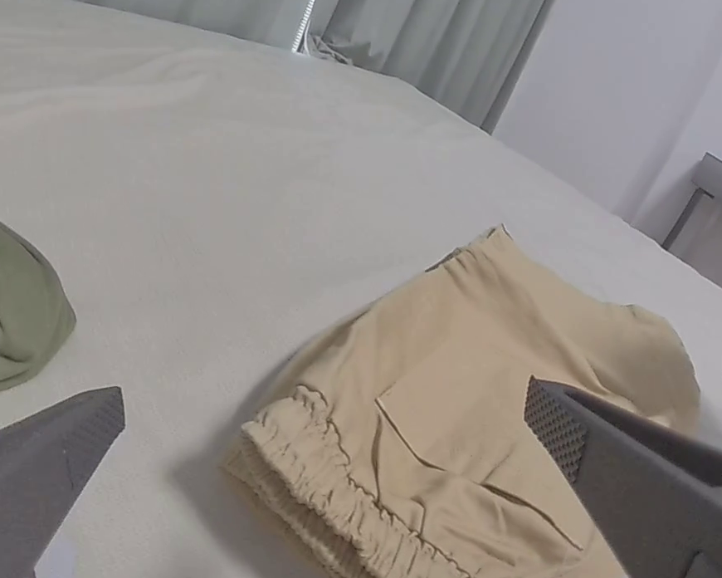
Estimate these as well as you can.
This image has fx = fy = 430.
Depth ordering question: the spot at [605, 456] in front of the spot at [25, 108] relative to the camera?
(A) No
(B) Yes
B
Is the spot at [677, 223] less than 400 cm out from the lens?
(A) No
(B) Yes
B
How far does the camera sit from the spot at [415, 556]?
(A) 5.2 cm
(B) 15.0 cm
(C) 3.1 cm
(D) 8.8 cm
B
